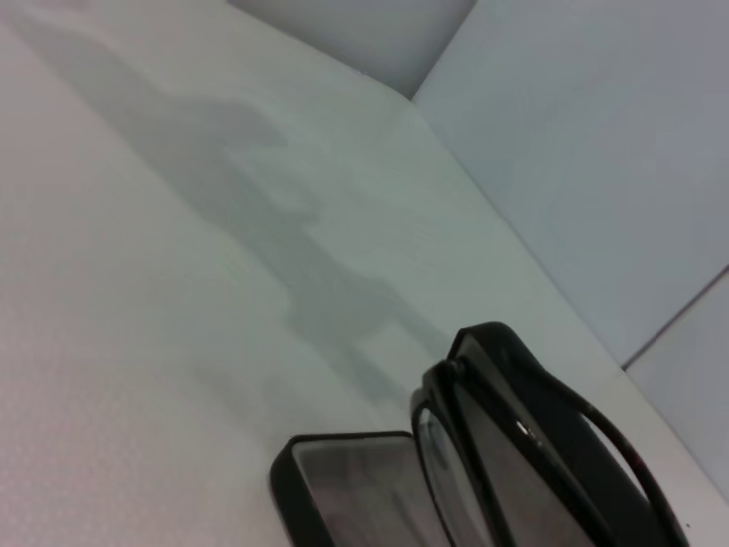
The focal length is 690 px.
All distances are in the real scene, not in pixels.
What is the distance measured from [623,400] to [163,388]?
43.1 centimetres

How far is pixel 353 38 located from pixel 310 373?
574mm

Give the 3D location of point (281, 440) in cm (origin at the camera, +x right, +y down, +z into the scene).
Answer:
(-4.1, 7.4, 31.1)

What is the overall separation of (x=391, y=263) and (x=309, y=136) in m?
0.17

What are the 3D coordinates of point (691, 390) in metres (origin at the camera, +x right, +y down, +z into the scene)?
(0.280, 0.101, 0.610)

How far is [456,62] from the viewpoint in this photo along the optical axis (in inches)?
32.16

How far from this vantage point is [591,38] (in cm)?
69.4

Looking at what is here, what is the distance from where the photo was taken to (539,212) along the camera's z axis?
70.9 cm

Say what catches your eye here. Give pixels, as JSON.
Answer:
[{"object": "glasses", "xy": [515, 438]}, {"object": "case", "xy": [343, 484]}]

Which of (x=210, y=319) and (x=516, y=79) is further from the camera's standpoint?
(x=516, y=79)

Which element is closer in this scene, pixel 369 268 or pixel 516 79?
pixel 369 268

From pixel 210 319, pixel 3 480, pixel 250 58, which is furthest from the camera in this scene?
pixel 250 58

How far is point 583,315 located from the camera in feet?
2.16

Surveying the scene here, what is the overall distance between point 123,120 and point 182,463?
0.870 feet

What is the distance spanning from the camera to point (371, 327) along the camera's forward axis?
42.6cm

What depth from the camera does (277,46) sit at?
30.09 inches

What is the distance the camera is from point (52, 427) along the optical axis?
0.820 feet

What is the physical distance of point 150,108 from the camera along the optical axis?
1.585ft
